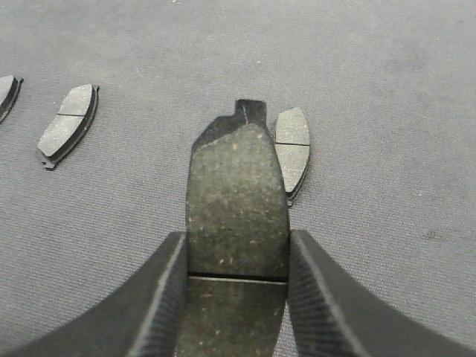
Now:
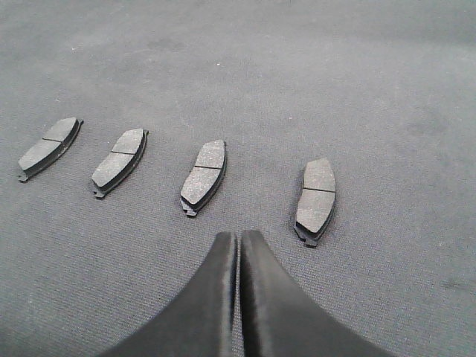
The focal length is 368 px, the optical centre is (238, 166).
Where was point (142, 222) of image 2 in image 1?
[100, 192]
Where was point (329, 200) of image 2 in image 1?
[304, 155]
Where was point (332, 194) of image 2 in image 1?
[307, 148]
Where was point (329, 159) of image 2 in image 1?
[302, 107]
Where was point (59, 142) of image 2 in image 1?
out of view
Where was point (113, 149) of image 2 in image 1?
[59, 110]
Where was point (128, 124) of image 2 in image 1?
[75, 79]
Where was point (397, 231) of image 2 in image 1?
[375, 183]
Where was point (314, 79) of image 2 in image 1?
[282, 13]
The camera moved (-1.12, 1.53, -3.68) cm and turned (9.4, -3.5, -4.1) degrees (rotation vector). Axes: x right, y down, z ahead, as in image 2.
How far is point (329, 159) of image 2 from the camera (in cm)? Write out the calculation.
In image 1: (302, 107)
Lens distortion: small
With the camera's turn undone = (302, 107) rotated by (-9.4, 3.5, 4.1) degrees = (326, 173)
Parallax in y = 173 − 159 = 14 px
Pixels from centre = 173 − 166 = 7 px
Depth = (focal length × move down − pixels from centre × move ahead) ÷ parallax = (368 × 1.53 − 7 × (-3.68)) ÷ 14 = (563.04 − (-25.76)) ÷ 14 = 588.8 ÷ 14 = 42.1 cm
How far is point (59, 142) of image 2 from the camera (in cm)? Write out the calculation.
In image 1: out of view, so can't triangulate
Depth by eye ≈ 46.3 cm
